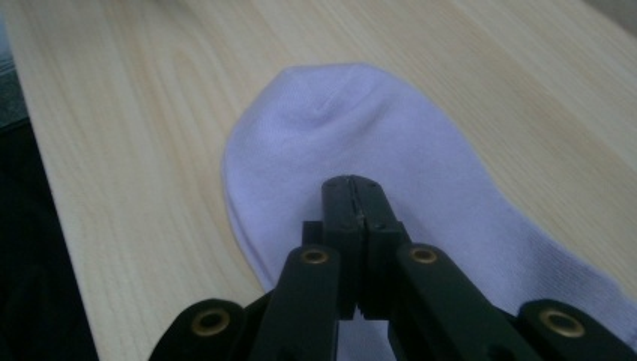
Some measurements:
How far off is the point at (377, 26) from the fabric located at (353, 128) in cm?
5.7
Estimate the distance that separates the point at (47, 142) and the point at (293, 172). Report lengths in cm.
10.5
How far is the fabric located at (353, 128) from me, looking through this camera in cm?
12.9
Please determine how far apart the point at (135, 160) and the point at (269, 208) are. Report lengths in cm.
6.3
